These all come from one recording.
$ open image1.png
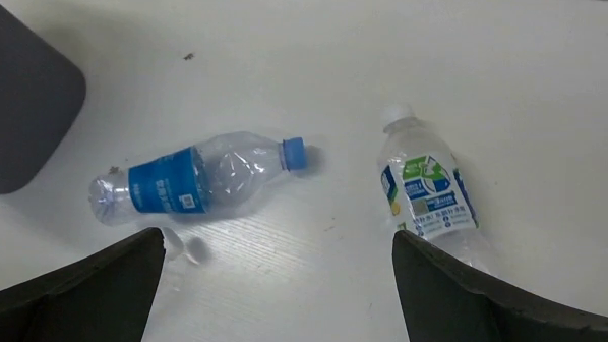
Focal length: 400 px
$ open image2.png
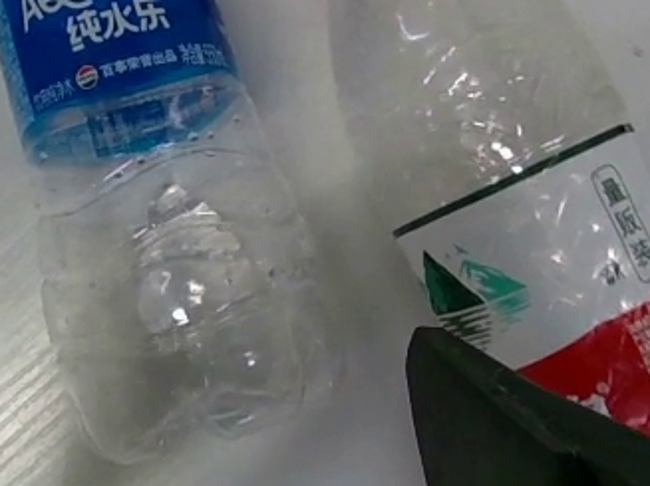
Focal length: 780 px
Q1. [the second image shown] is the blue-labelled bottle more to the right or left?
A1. Left

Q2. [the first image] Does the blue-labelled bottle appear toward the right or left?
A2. Left

